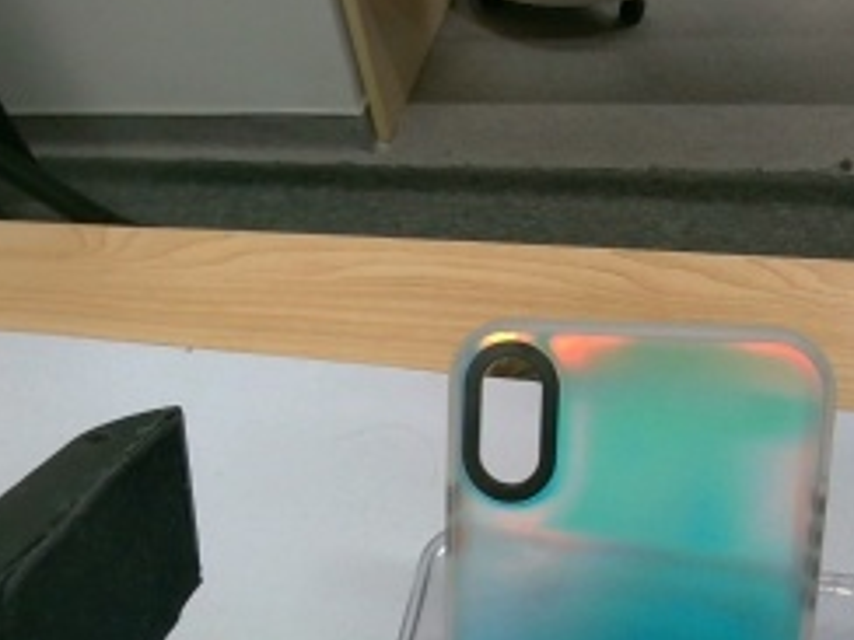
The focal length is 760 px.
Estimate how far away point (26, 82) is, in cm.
151.5
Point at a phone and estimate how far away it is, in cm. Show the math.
Location: (635, 498)
Endpoints: (449, 566), (817, 566)
Span in the image = 817 - 449 = 368 px
Real span ≈ 7.1 cm
Depth = focal length × real span / span in the image = 760 × 7.1 / 368 = 14.7 cm
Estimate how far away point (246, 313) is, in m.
0.362
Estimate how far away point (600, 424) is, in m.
0.147
